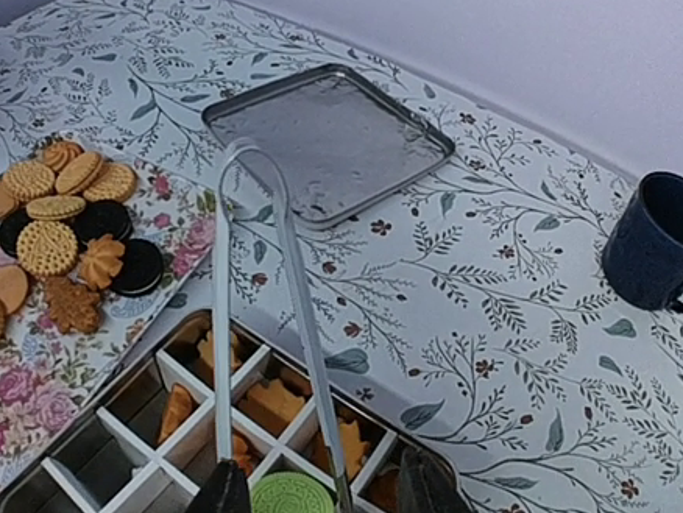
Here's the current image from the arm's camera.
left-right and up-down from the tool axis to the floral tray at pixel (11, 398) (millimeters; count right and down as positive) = (-201, 151)
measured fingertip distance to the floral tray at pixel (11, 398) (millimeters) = 293
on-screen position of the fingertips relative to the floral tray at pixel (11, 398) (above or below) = below
